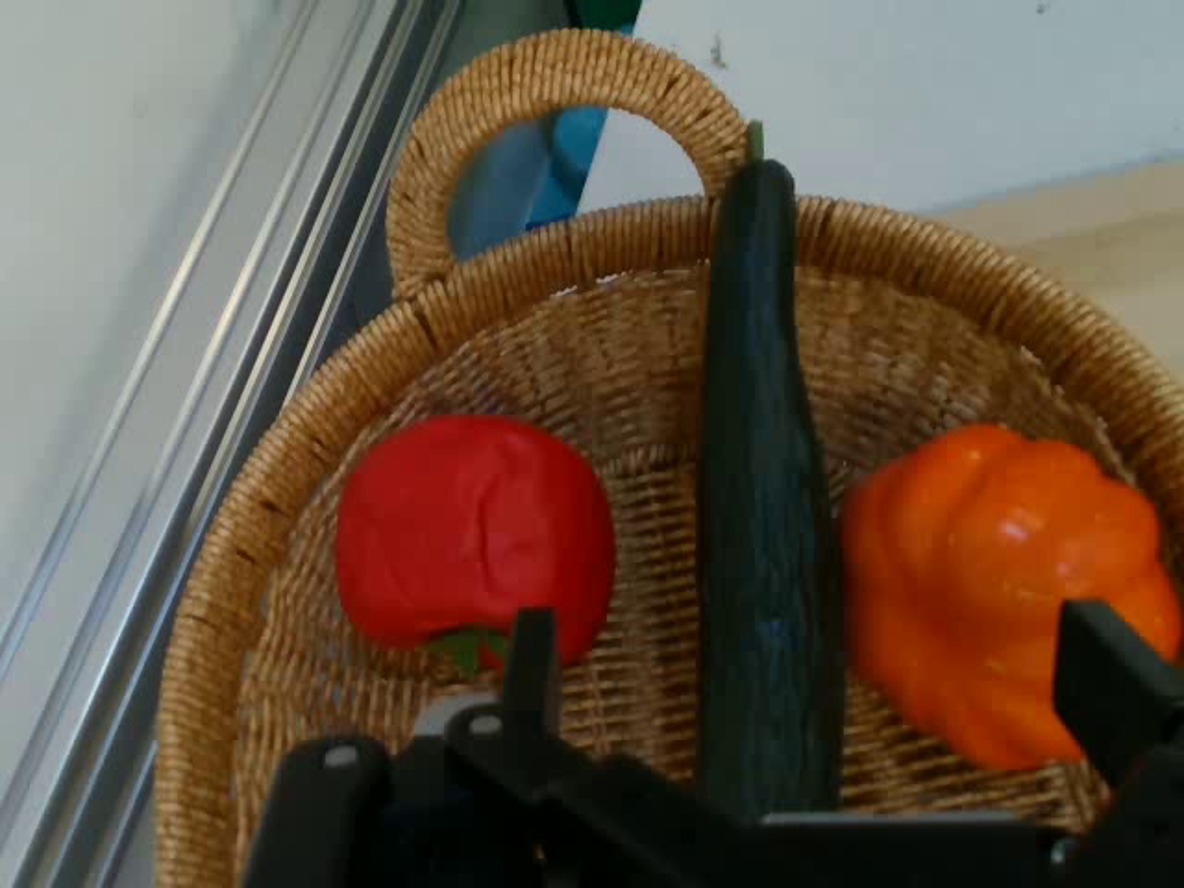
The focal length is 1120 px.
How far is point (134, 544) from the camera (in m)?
0.436
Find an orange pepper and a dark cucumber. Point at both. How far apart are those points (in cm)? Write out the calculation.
Orange pepper: at (999, 583), depth ≈ 24.1 cm
Dark cucumber: at (763, 502), depth ≈ 26.4 cm
Difference across the image ≈ 4.9 cm
Depth difference = 26.4 − 24.1 = 2.3 cm
Straight-line distance = √(difference across the image² + depth difference²) = √(4.9² + 2.3²) = 5.4 cm
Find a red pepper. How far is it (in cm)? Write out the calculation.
Position in the image: (474, 533)
Edge pixels: (336, 522), (613, 546)
Apparent size = √((613 − 336)² + (546 − 522)²) = 278 px
Actual size ≈ 7.4 cm
Distance = focal length × actual size ÷ apparent size = 1120 × 7.4 ÷ 278 = 29.8 cm
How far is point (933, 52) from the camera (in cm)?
42.2
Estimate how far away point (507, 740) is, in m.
0.127
